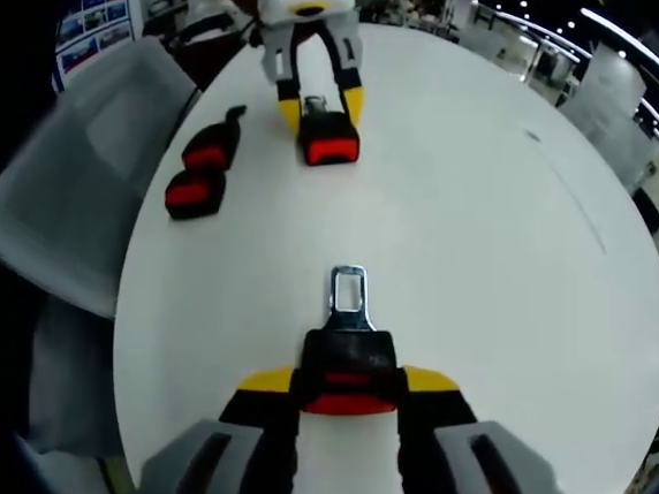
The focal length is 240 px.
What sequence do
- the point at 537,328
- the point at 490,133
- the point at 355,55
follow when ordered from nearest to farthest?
the point at 537,328 → the point at 355,55 → the point at 490,133

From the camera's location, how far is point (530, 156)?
0.882 feet

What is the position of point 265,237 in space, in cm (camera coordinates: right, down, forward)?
(-4.8, -0.7, 18.0)

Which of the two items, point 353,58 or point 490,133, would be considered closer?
point 353,58

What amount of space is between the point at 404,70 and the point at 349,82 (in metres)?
0.354

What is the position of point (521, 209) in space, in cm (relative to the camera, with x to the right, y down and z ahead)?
(20.9, -4.5, 20.3)

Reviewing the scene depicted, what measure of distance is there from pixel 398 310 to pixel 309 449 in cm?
10.6

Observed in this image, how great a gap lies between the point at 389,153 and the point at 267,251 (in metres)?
0.159

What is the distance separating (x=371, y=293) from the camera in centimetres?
15.7

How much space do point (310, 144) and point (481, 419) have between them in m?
0.253

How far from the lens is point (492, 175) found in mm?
228

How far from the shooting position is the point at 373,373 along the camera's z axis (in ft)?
0.343

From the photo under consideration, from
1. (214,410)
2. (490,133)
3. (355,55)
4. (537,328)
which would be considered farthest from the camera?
(490,133)

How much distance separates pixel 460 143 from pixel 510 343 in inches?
9.49

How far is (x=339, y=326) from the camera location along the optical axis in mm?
137

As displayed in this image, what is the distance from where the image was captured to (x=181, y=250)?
6.87 inches

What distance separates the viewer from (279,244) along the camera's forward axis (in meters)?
0.176

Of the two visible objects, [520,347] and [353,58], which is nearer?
[520,347]

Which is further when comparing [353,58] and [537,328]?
[353,58]

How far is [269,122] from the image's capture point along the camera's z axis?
0.270 metres

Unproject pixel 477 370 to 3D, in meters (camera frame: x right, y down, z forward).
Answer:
(0.100, 0.082, 0.126)

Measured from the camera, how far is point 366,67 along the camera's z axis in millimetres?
409

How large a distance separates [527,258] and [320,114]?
0.249m
